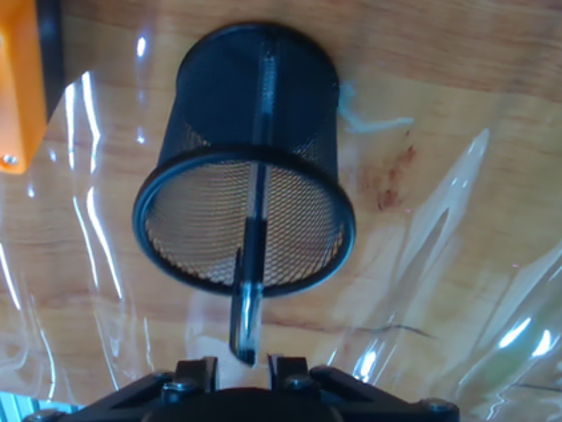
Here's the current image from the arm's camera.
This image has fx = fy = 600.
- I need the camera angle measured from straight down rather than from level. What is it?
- Approx. 47°.
